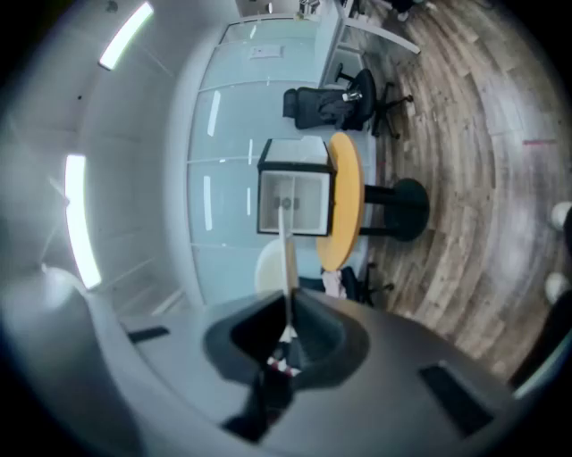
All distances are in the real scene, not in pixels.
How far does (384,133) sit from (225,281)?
266.6 centimetres

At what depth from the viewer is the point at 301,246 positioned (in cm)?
149.8

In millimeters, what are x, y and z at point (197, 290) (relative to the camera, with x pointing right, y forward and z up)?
(-1353, 1693, -981)

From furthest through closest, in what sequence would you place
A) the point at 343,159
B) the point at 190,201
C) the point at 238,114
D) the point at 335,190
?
1. the point at 190,201
2. the point at 238,114
3. the point at 335,190
4. the point at 343,159

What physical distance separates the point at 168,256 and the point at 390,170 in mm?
3078

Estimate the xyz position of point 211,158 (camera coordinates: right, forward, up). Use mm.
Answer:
(-894, 1358, 785)

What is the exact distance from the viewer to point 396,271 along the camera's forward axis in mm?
1018

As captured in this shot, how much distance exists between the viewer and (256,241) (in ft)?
5.009

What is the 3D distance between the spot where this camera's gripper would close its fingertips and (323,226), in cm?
77.0

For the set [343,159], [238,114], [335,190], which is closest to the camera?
[343,159]

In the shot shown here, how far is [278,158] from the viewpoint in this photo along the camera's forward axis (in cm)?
74.8

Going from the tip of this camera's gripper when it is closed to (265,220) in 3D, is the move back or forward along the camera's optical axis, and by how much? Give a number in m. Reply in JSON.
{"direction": "forward", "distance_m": 0.795}

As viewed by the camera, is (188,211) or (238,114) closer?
(238,114)

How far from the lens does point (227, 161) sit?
4.463 feet

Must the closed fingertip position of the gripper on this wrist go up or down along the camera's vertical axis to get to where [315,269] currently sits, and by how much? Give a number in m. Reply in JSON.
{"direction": "down", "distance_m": 0.465}

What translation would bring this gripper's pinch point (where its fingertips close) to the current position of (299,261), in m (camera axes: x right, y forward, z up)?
(0.145, 1.424, -0.372)

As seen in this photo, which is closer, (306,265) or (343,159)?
(343,159)

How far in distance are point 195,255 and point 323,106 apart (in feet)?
7.586

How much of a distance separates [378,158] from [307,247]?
1345 mm

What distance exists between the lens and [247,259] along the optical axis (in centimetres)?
157.6

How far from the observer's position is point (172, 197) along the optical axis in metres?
1.456

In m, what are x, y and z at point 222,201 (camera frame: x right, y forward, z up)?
(-0.758, 1.450, 0.279)

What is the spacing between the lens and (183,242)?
1563 mm

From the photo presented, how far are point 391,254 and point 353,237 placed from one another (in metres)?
0.973

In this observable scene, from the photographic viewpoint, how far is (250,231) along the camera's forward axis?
4.939 ft

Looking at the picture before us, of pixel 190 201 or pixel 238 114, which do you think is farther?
pixel 190 201

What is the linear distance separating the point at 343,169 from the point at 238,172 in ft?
3.773
